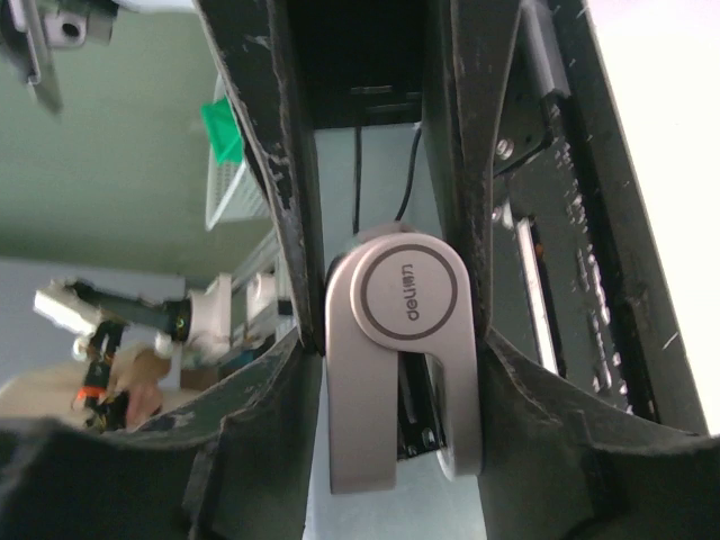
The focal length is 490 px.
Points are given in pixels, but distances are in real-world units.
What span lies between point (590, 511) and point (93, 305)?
0.990m

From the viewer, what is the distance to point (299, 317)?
4.46 inches

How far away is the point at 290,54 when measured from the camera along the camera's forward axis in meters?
0.105

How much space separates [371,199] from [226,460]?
53.2cm

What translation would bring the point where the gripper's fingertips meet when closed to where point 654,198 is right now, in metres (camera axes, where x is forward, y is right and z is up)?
(0.134, 0.170, 0.061)

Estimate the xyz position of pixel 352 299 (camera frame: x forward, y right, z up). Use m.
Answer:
(0.101, -0.001, -0.006)

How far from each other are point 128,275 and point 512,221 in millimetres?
1872

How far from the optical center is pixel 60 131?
128.1 cm

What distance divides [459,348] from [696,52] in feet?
0.930

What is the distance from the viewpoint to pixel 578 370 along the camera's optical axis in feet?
1.027

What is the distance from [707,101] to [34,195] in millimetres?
1686

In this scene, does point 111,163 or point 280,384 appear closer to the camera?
point 280,384

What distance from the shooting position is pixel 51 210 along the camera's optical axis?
61.52 inches

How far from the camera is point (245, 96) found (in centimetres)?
10.3

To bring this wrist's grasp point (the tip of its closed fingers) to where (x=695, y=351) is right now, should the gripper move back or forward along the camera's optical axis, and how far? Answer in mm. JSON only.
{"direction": "forward", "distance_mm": 103}

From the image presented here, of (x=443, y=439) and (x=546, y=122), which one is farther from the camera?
(x=546, y=122)

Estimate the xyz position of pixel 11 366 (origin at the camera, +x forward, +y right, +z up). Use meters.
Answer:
(1.630, -1.105, -0.307)

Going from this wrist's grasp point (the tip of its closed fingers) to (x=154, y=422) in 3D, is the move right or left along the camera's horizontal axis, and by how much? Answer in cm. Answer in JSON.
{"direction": "left", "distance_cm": 4.2}

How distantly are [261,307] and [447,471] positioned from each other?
745 mm

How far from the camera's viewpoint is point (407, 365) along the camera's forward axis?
110mm

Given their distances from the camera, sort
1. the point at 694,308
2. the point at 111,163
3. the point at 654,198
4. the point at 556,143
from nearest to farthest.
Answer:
the point at 694,308
the point at 654,198
the point at 556,143
the point at 111,163

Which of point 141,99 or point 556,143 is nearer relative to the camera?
point 556,143

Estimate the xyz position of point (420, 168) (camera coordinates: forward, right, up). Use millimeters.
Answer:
(502, 64, 106)

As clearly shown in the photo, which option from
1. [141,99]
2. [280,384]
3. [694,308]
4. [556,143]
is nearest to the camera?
[280,384]

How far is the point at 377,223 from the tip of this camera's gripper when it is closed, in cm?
41.9

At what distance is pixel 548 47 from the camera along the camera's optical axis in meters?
0.370

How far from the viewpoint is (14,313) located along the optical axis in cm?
170.4
